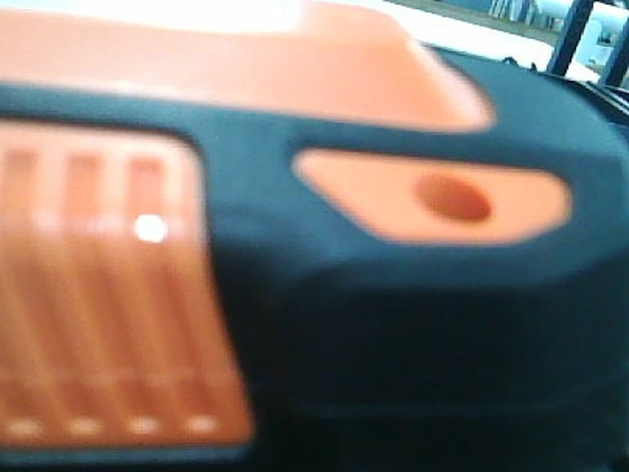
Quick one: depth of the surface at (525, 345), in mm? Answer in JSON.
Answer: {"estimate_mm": 53}
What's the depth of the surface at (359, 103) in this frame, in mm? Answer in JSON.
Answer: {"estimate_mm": 62}
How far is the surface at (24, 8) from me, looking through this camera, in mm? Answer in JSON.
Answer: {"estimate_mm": 66}
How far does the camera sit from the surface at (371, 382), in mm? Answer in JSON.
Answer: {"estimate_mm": 53}
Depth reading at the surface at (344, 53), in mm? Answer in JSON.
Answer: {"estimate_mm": 68}
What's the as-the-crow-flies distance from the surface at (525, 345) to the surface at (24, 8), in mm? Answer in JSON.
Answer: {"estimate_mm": 50}
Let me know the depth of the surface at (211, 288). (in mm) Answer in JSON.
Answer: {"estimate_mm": 52}
